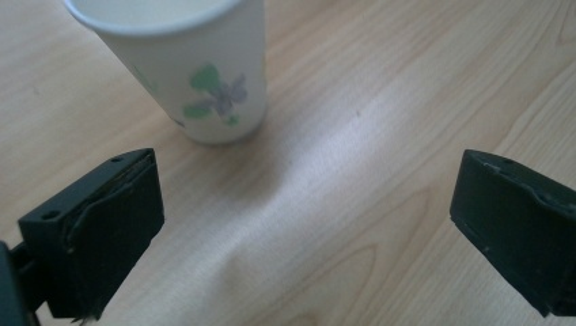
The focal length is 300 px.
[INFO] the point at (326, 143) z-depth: 15.6 centimeters
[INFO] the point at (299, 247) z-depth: 13.2 centimeters
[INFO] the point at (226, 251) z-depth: 13.2 centimeters
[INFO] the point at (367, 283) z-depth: 12.3 centimeters
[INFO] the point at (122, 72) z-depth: 18.9 centimeters
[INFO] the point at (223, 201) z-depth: 14.4 centimeters
